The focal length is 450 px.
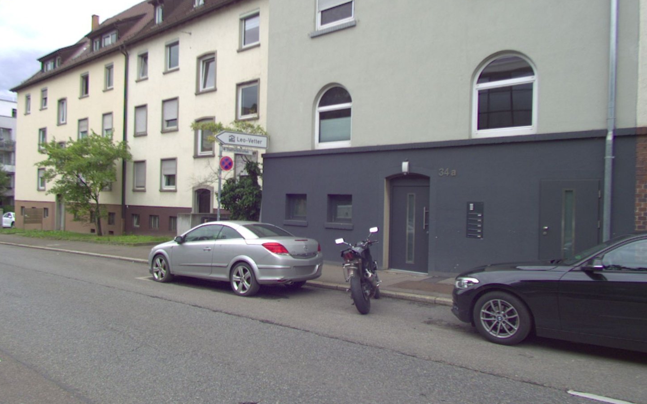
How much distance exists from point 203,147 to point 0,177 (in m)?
38.4

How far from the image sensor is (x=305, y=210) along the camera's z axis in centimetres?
1335

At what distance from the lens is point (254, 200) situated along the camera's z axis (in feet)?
45.9

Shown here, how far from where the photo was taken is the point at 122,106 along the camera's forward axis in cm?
2452

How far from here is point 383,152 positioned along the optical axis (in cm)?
1118

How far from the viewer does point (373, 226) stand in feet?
37.2

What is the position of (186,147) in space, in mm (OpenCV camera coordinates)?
(-6536, -2525, 20864)

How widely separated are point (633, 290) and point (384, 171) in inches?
265

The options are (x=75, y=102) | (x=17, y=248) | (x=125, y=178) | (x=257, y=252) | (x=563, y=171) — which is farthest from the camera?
(x=75, y=102)

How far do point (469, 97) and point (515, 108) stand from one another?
4.89 meters

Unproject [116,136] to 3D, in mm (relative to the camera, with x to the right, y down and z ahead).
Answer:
(-11895, -3655, 24781)

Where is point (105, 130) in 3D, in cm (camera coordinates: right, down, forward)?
(-1305, -416, 2570)

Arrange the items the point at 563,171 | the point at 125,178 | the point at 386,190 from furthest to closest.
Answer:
the point at 125,178
the point at 386,190
the point at 563,171

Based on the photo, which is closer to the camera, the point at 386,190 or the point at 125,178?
the point at 386,190

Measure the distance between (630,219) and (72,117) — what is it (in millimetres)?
30225

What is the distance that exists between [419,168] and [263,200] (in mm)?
5624

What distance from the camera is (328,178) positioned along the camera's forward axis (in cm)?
1221

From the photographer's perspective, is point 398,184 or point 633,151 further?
point 398,184

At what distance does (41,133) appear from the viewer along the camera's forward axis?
31584mm

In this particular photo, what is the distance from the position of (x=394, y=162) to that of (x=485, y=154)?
2.09 meters

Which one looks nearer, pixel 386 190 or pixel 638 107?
pixel 638 107

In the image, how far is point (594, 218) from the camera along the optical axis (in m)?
8.64

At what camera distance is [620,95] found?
8509mm
